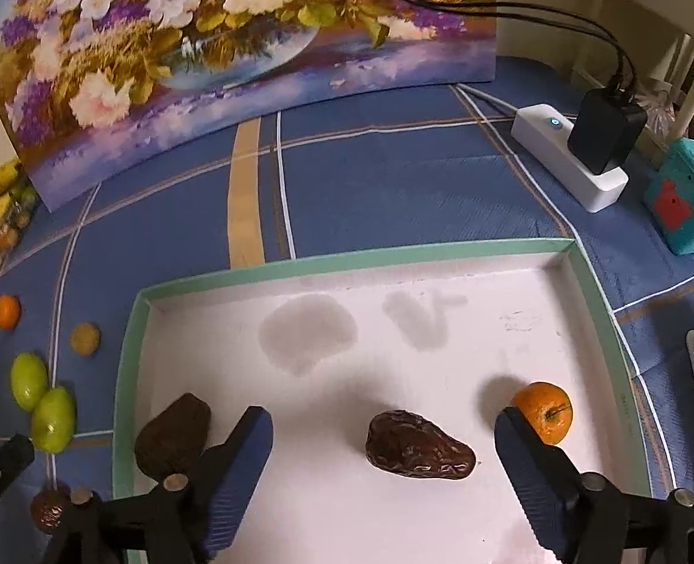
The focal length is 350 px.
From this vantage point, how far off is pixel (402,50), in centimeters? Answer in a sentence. The depth of pixel (402,50) is 31.3 centimeters.
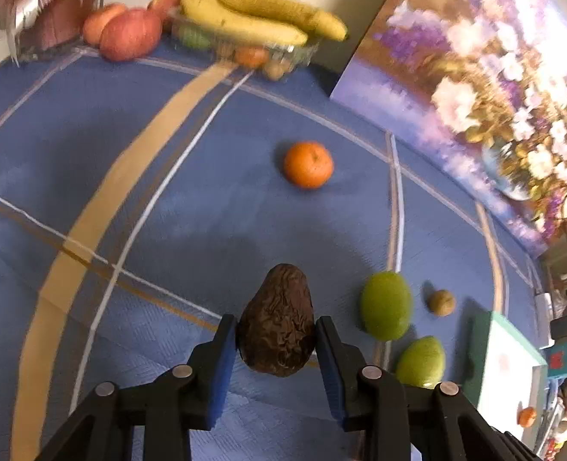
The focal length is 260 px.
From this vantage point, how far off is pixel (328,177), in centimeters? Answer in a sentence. The depth of pixel (328,177) is 21.1 centimeters.
